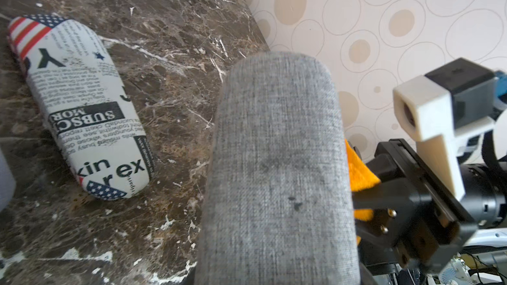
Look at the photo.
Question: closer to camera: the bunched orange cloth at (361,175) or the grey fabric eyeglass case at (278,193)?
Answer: The nearer one is the grey fabric eyeglass case.

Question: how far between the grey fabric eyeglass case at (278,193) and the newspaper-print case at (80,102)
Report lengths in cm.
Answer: Around 19.0 cm, point to point.

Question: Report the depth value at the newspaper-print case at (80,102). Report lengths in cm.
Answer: The depth is 17.3 cm.

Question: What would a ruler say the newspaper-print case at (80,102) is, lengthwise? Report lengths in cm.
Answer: Best guess, 15.9 cm.

